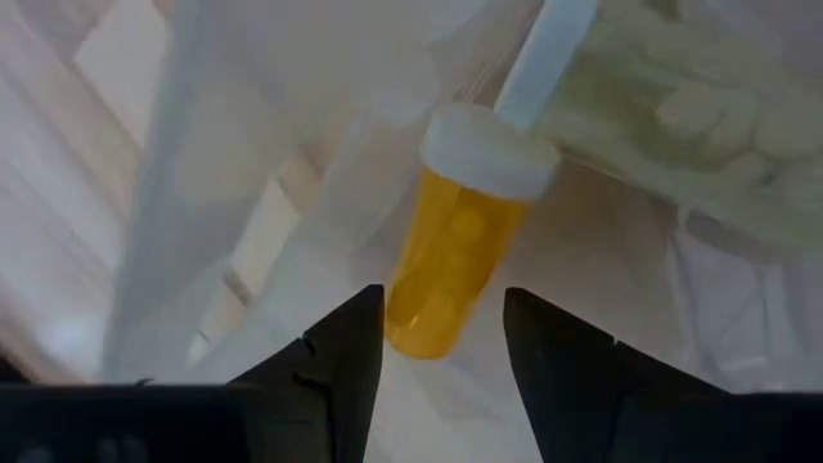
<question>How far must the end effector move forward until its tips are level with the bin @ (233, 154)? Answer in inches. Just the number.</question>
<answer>1.2</answer>
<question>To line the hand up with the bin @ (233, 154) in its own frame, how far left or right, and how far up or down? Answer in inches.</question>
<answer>left: 2.6, up: 1.4</answer>
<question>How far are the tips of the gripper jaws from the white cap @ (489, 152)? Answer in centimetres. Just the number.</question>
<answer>4.6</answer>
